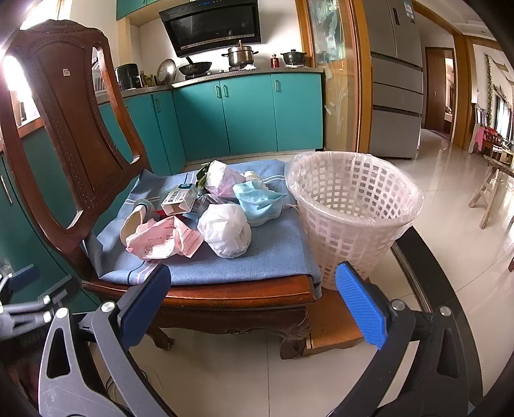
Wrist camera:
**If a scanner read the photo column by column starting from the left, which would it reach first: the blue face mask or the pink wrapper?**
the pink wrapper

**Someone named the side of the paper cup that the blue face mask is on and got it right. Which side did they name, right or left?**
right

**When the paper cup is dragged toward the photo's centre, which side of it leads, left or right?**
right

**Stitching this image onto the right end of a panorama, would the white lattice basket located at [353, 217] sit nearer the stitch line than the far edge?**
no

